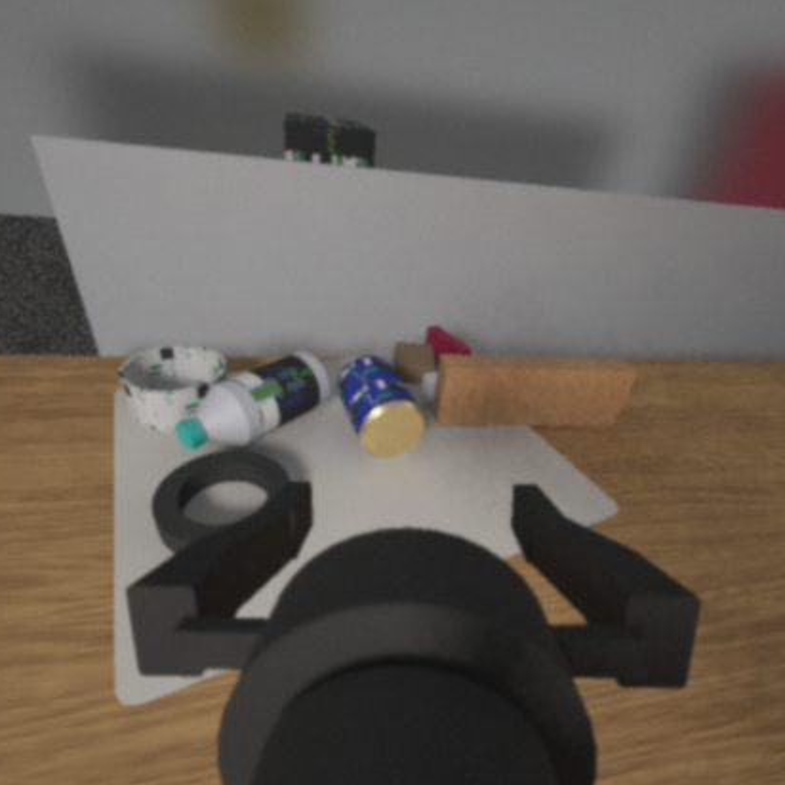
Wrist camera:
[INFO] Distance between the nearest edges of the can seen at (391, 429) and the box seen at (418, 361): 5.4 centimeters
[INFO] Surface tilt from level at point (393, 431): 90°
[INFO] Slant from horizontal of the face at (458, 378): 88°
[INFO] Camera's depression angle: 32°
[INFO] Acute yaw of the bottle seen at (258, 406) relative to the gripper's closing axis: 54°
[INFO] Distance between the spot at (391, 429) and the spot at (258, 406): 13.8 centimeters
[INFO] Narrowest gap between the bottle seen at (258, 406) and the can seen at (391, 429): 1.0 centimeters
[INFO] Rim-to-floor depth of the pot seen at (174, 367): 4.7 centimeters
